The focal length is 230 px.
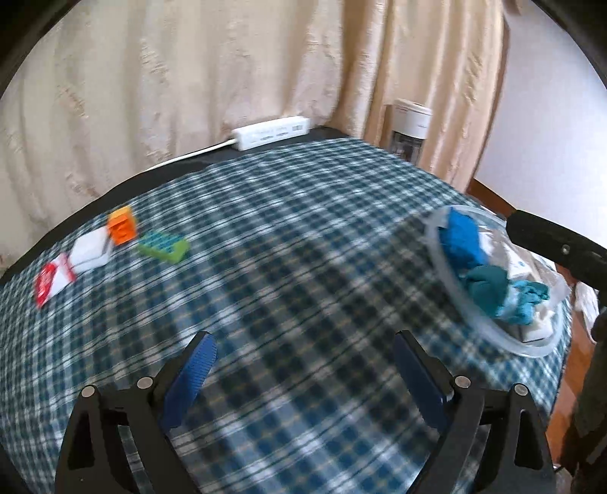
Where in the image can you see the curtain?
(190, 76)

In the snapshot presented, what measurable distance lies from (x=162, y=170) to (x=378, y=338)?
0.443 m

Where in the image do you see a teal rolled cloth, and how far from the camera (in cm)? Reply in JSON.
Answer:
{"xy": [489, 289], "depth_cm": 14.1}

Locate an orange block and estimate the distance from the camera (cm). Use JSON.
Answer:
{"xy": [122, 227], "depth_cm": 22.6}

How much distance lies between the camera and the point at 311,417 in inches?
5.30

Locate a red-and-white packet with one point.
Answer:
[51, 281]

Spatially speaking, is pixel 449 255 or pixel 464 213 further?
pixel 464 213

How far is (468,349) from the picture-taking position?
16.5 centimetres

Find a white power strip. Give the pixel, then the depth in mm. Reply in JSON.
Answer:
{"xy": [271, 132], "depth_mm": 438}

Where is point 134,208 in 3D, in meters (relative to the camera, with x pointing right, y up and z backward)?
(-0.266, 0.091, -0.286)

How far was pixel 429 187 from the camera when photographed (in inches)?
13.90

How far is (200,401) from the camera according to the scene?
0.135 metres

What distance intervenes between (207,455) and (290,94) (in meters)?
0.594

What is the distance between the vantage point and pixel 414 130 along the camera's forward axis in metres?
0.522

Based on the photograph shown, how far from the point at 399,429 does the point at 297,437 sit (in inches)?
2.84

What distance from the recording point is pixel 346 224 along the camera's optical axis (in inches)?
10.54

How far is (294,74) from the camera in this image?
0.376m

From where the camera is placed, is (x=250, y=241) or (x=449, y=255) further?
(x=250, y=241)

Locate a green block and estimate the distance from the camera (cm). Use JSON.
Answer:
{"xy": [163, 247], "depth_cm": 21.5}

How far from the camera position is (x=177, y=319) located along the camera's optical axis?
0.177 metres

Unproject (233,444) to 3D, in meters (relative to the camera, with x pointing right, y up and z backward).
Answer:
(-0.048, -0.118, -0.117)

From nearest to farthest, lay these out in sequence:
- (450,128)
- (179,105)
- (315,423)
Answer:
(315,423) → (179,105) → (450,128)

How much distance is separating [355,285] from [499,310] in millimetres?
135
